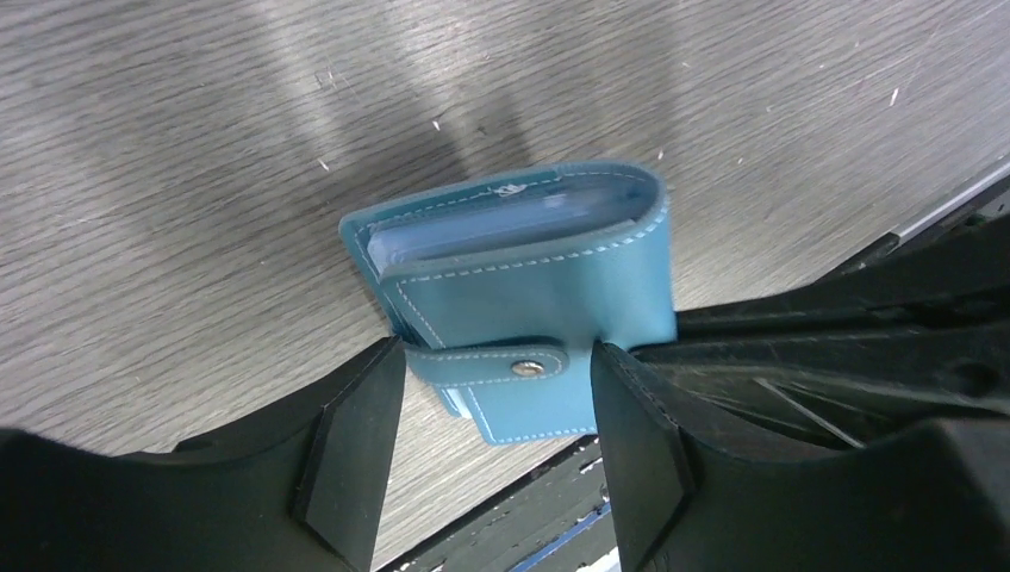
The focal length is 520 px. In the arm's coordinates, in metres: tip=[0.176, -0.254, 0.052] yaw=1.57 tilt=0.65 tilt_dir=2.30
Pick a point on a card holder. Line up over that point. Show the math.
Card holder: pixel (513, 261)
Going straight down, the gripper lands at: (494, 350)
Error right in the image ≈ -0.004 m
Error up in the image ≈ 0.035 m
Image right, in the arm's axes = (cos(yaw), sin(yaw)) = (cos(1.57), sin(1.57)) = (0.001, 1.000)
Image up, in the arm's axes = (-sin(yaw), cos(yaw)) = (-1.000, 0.001)
Move = error right × image right + error up × image up = -0.004 × (0.001, 1.000) + 0.035 × (-1.000, 0.001) = (-0.035, -0.004) m
Target = tip + move = (0.176, -0.254) + (-0.035, -0.004) = (0.141, -0.258) m
Distance to move = √((-0.035)² + (-0.004)²) = 0.035 m
Lined up before moving (within 0.02 m)? 0.035 ≥ 0.02, so no
